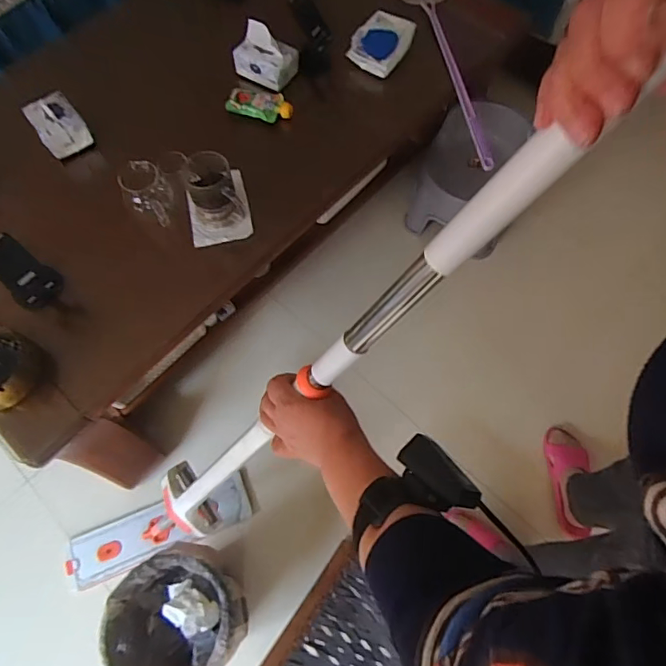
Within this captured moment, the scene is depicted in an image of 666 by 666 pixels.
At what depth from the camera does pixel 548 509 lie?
4.047 ft

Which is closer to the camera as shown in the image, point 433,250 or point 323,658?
point 433,250

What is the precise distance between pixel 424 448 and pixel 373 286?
120.3cm

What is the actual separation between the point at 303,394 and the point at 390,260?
113.5 centimetres

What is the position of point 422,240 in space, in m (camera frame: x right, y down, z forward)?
(0.291, -0.298, 1.569)

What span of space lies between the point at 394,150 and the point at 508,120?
355mm

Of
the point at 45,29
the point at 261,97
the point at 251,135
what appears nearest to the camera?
the point at 261,97

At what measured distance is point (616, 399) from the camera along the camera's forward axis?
1.269 meters

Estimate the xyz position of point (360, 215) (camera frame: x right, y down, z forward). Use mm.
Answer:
(84, -361, 1488)

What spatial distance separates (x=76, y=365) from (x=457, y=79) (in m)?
0.989

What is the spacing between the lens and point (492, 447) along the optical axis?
131.1 centimetres

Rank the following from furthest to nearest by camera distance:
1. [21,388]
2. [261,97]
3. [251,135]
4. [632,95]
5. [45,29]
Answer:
[45,29]
[251,135]
[261,97]
[21,388]
[632,95]

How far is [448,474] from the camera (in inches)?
15.62

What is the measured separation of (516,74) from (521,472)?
135.0 centimetres

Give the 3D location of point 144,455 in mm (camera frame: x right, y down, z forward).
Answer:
(-465, 303, 1200)

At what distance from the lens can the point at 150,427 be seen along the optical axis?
1.302m

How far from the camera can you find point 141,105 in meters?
1.170

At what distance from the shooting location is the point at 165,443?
1329 millimetres

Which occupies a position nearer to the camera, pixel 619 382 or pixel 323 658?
pixel 323 658

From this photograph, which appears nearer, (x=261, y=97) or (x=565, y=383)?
(x=261, y=97)

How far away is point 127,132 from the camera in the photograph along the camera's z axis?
1194 mm

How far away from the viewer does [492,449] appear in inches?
51.54

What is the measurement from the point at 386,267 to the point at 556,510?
0.850 metres
